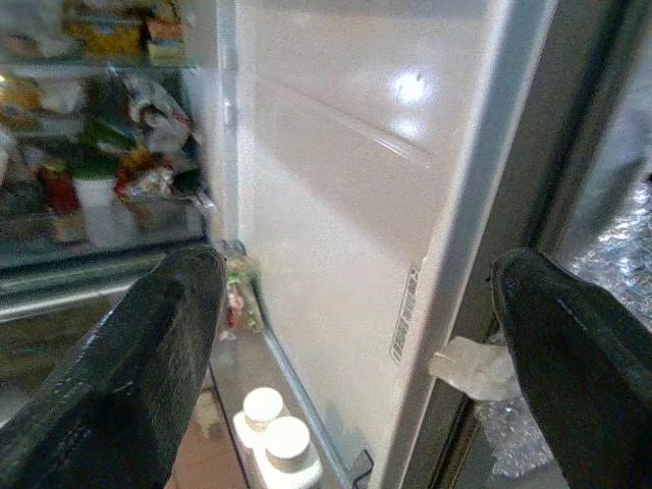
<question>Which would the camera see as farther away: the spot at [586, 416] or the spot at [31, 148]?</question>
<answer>spot at [31, 148]</answer>
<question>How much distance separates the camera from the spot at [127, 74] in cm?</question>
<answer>78.2</answer>
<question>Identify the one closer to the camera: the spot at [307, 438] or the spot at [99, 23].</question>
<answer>spot at [307, 438]</answer>
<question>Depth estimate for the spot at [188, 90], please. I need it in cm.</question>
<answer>78.7</answer>
